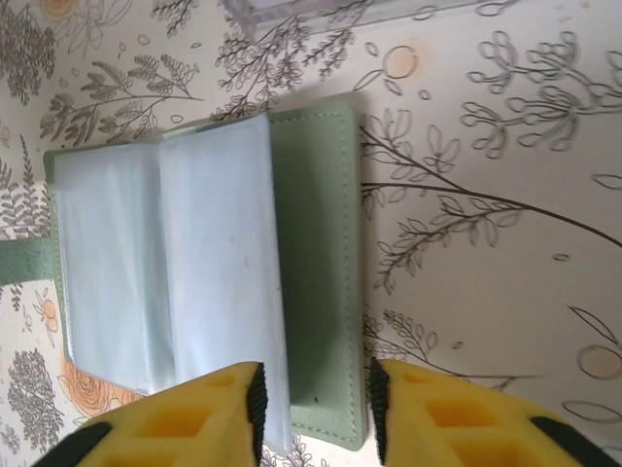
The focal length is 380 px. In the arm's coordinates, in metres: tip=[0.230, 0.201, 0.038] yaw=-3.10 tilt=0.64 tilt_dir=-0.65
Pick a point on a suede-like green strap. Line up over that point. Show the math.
Suede-like green strap: pixel (26, 258)
Where the gripper would land: (359, 345)
Offset right in the image ≈ -0.164 m
Offset up in the image ≈ 0.023 m
Image right, in the arm's axes = (cos(yaw), sin(yaw)) = (cos(-3.10), sin(-3.10)) = (-0.999, -0.042)
Image up, in the arm's axes = (-sin(yaw), cos(yaw)) = (0.042, -0.999)
Move = offset right × image right + offset up × image up = -0.164 × (-0.999, -0.042) + 0.023 × (0.042, -0.999) = (0.165, -0.016) m
New position = tip + move = (0.230, 0.201) + (0.165, -0.016) = (0.395, 0.185) m
Length of the move = √(0.165² + (-0.016)²) = 0.166 m
Lined up before the move (within 0.02 m)? 0.166 ≥ 0.02, so no
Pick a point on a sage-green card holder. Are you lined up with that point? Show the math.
Sage-green card holder: pixel (314, 146)
Where the gripper would land: (359, 345)
Offset right in the image ≈ -0.012 m
Offset up in the image ≈ 0.062 m
Image right, in the arm's axes = (cos(yaw), sin(yaw)) = (cos(-3.10), sin(-3.10)) = (-0.999, -0.042)
Image up, in the arm's axes = (-sin(yaw), cos(yaw)) = (0.042, -0.999)
Move = offset right × image right + offset up × image up = -0.012 × (-0.999, -0.042) + 0.062 × (0.042, -0.999) = (0.015, -0.061) m
New position = tip + move = (0.230, 0.201) + (0.015, -0.061) = (0.245, 0.140) m
Length of the move = √(0.015² + (-0.061)²) = 0.063 m
Lined up (within 0.02 m)? 0.063 ≥ 0.02, so no
